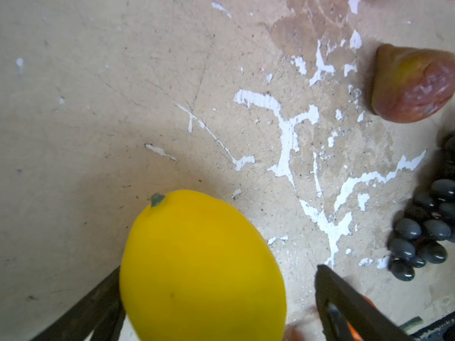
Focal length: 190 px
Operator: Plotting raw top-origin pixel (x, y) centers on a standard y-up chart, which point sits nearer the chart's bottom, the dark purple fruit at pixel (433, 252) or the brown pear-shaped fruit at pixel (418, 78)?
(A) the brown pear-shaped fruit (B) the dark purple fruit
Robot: (A)
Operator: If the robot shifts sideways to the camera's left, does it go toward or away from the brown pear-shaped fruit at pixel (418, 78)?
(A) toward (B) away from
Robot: (B)
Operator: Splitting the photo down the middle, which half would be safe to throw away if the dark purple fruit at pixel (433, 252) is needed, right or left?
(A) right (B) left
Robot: (B)
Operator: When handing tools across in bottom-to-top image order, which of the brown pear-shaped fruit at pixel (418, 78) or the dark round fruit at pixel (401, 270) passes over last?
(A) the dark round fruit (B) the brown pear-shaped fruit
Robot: (B)
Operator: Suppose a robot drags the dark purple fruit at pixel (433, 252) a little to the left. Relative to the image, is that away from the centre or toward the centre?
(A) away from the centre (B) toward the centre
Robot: (B)
